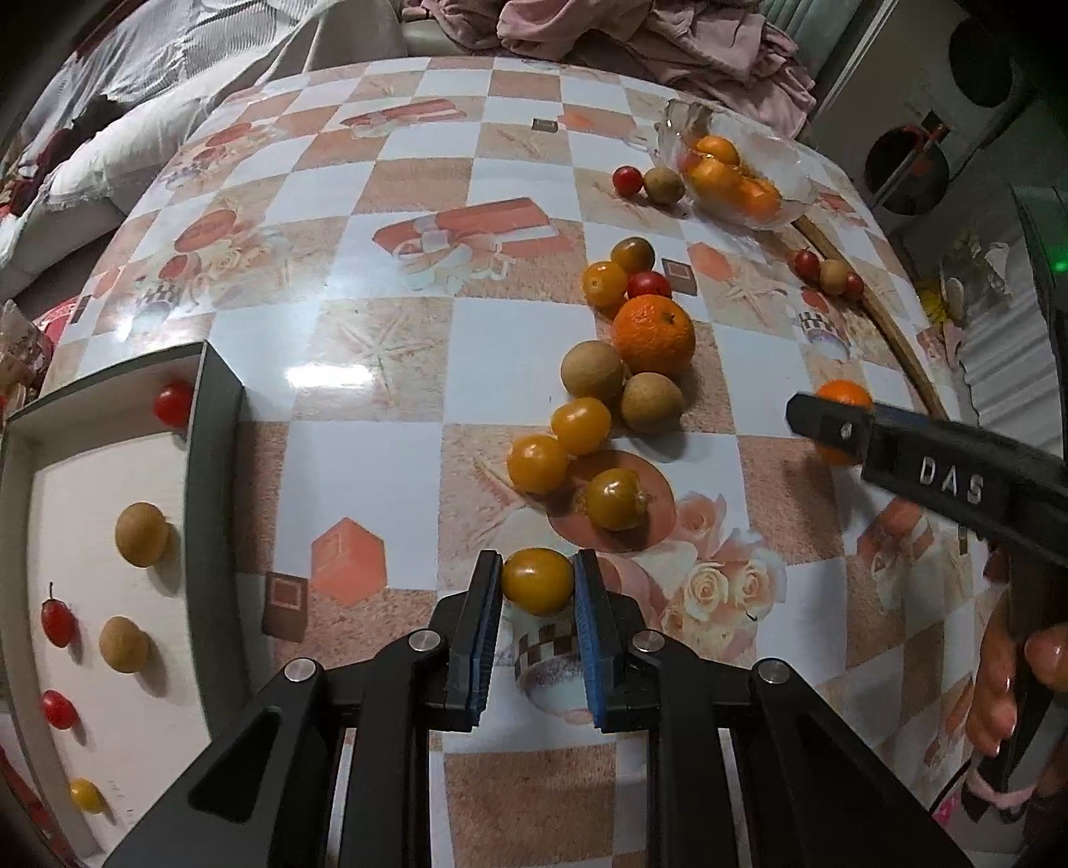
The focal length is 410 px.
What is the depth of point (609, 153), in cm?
24.0
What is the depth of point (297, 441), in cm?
14.7
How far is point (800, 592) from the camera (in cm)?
15.7
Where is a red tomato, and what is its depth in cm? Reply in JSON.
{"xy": [647, 284], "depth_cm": 17.5}
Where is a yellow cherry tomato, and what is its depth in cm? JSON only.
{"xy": [537, 581], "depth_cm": 11.3}
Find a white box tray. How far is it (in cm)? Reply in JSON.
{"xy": [213, 414], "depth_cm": 12.2}
